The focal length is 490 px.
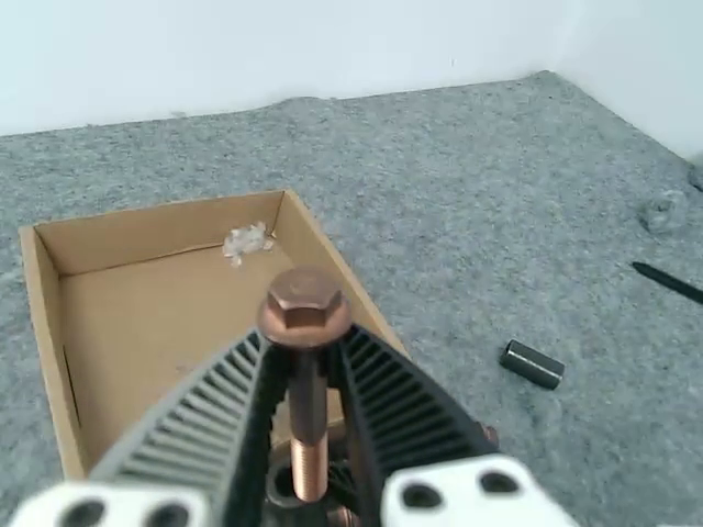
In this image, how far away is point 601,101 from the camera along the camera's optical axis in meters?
0.622

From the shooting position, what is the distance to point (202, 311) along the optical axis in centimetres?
29.2

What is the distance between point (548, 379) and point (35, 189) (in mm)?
355

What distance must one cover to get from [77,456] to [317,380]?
12.1 centimetres

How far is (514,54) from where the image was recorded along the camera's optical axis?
0.614 metres

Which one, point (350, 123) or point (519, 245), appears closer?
point (519, 245)

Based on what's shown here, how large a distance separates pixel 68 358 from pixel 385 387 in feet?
0.713

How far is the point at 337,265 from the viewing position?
289 millimetres

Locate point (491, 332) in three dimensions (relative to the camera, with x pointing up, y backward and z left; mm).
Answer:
(-45, -329, -94)

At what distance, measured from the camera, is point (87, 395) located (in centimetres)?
24.3

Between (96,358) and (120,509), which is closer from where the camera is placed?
(120,509)

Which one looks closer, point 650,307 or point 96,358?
point 96,358

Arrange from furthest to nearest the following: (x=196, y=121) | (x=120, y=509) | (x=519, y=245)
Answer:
(x=196, y=121) > (x=519, y=245) > (x=120, y=509)

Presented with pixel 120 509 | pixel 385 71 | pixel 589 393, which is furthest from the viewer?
pixel 385 71

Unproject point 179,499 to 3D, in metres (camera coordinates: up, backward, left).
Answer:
(-0.034, -0.072, 0.024)

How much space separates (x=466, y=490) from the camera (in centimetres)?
7.4

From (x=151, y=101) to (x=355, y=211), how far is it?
19.5cm

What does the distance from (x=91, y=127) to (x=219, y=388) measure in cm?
37.1

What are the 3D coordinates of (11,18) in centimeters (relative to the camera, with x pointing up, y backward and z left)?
(16.3, -32.4, 22.3)

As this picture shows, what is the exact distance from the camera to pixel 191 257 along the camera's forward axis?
1.042 ft

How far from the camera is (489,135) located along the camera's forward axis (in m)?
0.517

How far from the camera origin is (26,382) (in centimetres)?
24.5

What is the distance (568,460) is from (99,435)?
242 mm
